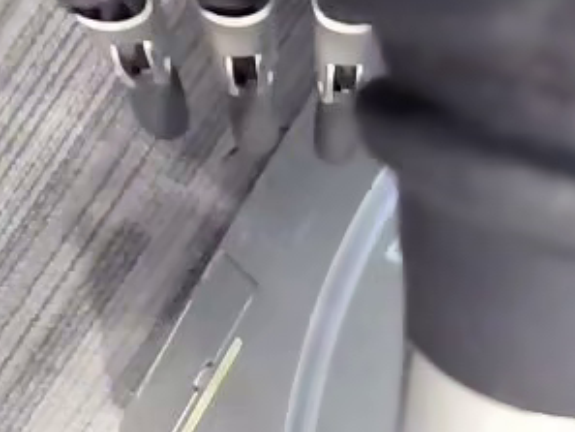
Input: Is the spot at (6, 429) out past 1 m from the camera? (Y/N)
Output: N.
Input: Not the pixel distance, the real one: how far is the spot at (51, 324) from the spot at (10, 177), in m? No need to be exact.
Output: 0.13 m.
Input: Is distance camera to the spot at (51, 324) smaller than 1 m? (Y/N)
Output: Y.
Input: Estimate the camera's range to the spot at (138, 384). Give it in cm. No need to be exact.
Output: 55 cm.
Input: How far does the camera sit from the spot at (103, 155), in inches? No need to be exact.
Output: 19 in.
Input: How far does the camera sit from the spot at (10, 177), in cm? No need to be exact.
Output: 48 cm.
